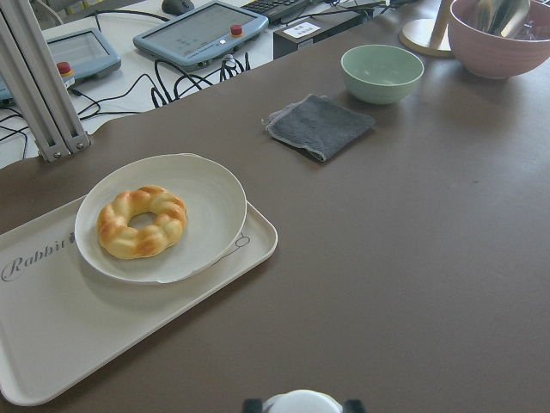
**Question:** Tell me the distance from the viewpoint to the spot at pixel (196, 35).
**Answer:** 39.7 in

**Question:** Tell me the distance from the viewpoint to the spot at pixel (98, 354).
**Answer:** 15.2 in

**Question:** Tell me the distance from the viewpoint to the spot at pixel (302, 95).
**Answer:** 27.3 in

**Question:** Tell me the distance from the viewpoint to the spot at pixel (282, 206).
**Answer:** 20.4 in

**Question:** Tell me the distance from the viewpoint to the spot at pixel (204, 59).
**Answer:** 36.7 in

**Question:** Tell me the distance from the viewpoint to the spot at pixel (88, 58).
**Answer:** 36.4 in

